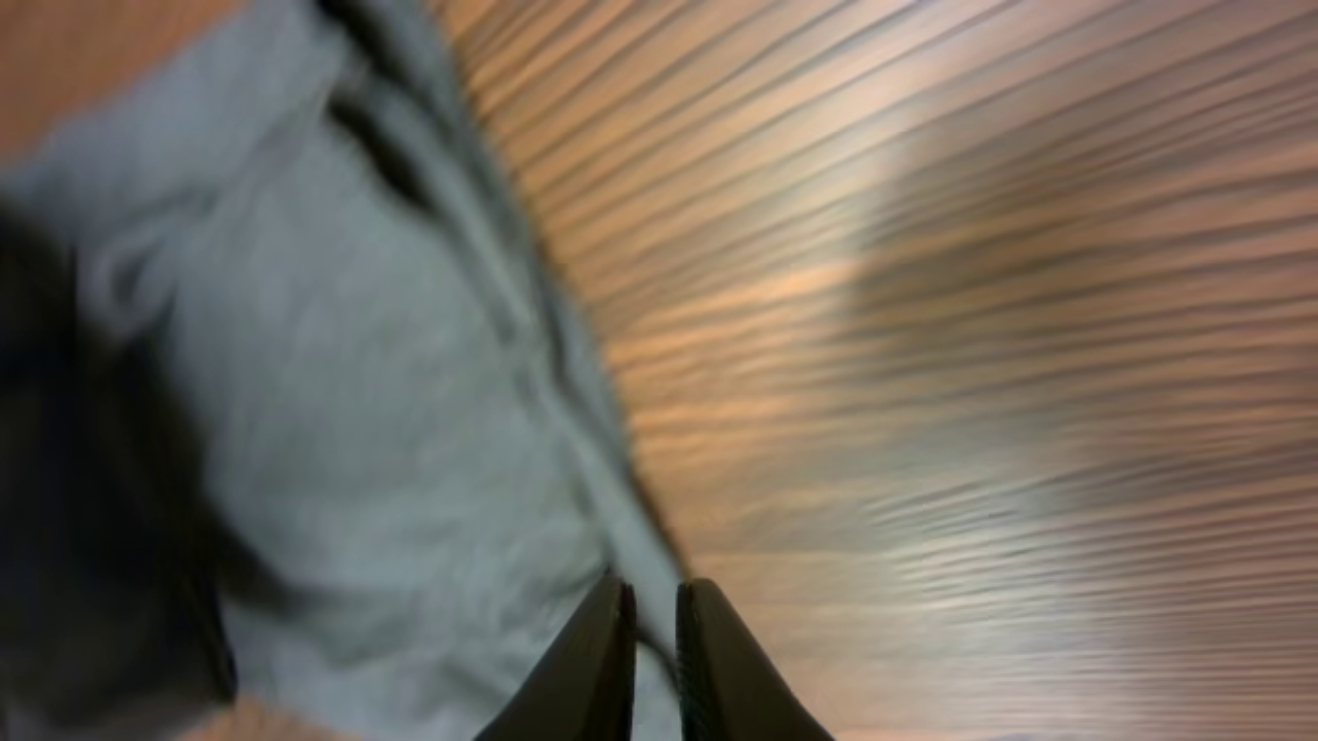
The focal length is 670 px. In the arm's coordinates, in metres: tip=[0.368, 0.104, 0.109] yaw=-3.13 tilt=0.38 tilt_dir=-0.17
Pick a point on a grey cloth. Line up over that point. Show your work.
Grey cloth: pixel (276, 204)
Where the gripper would land: (801, 353)
Offset right in the picture ≈ -0.209 m
Offset up in the picture ≈ 0.034 m
Picture right, in the arm's axes = (cos(yaw), sin(yaw)) = (cos(-3.13), sin(-3.13)) = (-1.000, -0.012)
Picture up, in the arm's axes = (-sin(yaw), cos(yaw)) = (0.012, -1.000)
Move = offset right · picture right + offset up · picture up = -0.209 · (-1.000, -0.012) + 0.034 · (0.012, -1.000) = (0.209, -0.031) m
Goal = tip + move = (0.368, 0.104) + (0.209, -0.031) = (0.577, 0.073) m
Length of the move = √(0.209² + (-0.031)²) = 0.211 m
Already lined up (within 0.02 m)? 0.211 ≥ 0.02, so no
